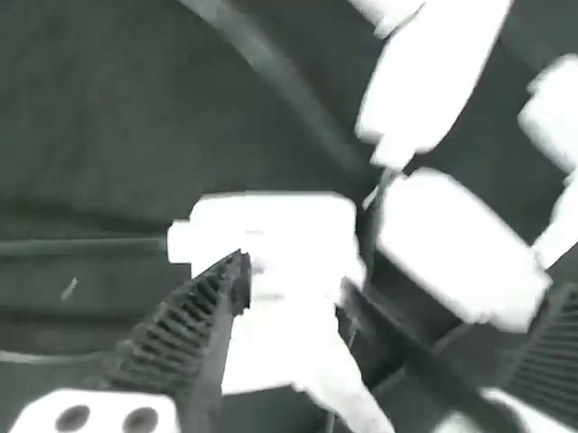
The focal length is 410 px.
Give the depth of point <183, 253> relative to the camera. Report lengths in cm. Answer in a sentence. It's 12.6 cm away.
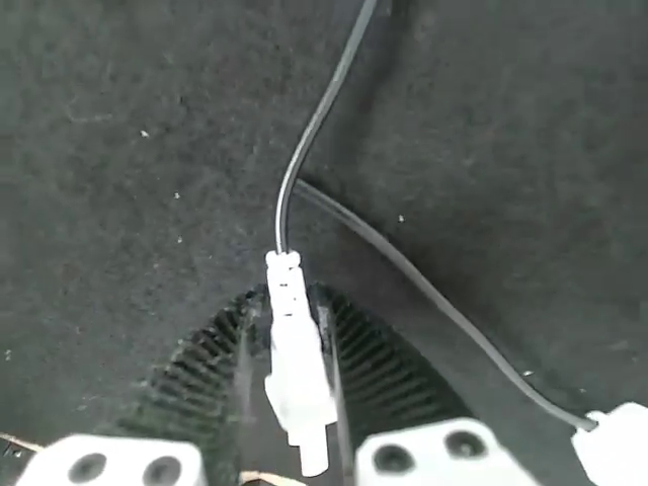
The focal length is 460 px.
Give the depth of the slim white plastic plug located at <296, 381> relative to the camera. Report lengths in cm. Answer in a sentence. It's 11.9 cm away.
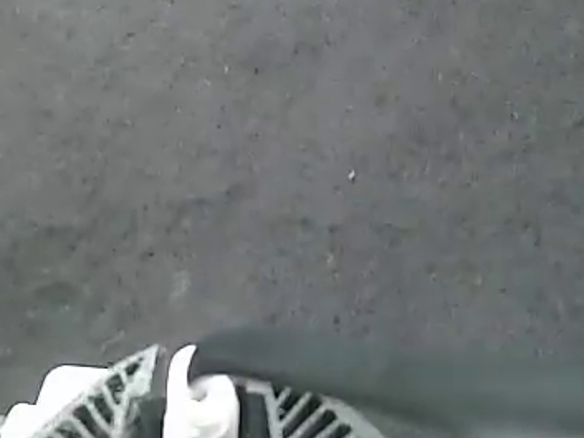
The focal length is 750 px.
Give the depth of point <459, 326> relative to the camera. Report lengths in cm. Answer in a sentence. It's 17.3 cm away.
